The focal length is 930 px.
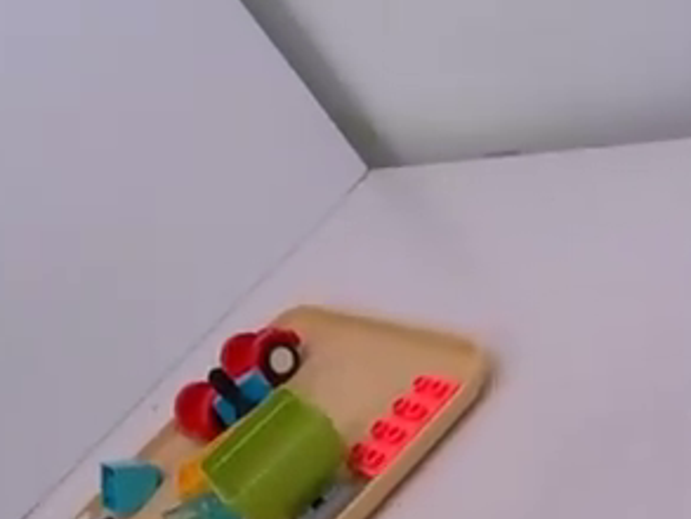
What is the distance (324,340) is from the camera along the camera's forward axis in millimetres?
617

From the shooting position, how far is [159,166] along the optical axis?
2.540ft

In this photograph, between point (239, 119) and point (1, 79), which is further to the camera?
point (239, 119)

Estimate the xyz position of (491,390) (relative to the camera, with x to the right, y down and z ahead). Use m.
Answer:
(0.071, 0.065, 0.453)

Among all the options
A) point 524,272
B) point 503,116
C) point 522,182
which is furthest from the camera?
point 503,116

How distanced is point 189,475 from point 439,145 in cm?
38.1

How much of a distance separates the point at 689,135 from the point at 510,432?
253 millimetres

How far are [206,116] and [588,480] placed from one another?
1.733ft

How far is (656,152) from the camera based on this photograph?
0.545 m

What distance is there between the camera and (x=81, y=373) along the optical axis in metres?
0.740

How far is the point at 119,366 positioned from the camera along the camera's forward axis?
75.5 cm

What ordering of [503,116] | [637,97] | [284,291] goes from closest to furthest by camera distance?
[637,97], [503,116], [284,291]

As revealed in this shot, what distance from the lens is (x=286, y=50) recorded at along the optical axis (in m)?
0.865

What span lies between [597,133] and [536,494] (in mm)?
329

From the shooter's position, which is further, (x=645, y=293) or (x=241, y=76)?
(x=241, y=76)

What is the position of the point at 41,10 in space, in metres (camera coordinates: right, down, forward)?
(-0.234, -0.190, 0.732)

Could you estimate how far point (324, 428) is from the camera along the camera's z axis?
17.29 inches

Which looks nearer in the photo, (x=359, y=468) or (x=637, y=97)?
(x=359, y=468)

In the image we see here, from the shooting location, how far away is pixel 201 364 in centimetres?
74.6

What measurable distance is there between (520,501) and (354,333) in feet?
0.782

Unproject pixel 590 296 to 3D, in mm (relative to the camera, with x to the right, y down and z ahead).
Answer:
(121, 19, 466)

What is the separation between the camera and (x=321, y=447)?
43.9 cm

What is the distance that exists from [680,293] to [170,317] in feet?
1.527
